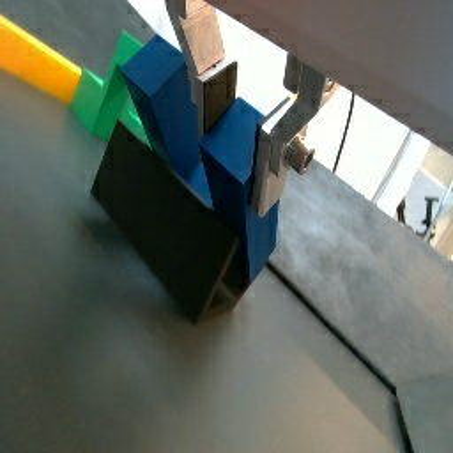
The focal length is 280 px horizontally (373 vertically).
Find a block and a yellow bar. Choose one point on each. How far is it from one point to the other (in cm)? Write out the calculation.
Block: pixel (188, 248), depth ≈ 17.3 cm
Yellow bar: pixel (22, 55), depth ≈ 31.6 cm
Difference across the image ≈ 26.2 cm
Depth difference = 31.6 - 17.3 = 14.3 cm
Straight-line distance = sqrt(difference across the image^2 + depth difference^2) = sqrt(26.2^2 + 14.3^2) = 29.8 cm
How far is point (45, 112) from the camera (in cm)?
28.9
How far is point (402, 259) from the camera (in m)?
0.399
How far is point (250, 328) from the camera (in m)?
0.213
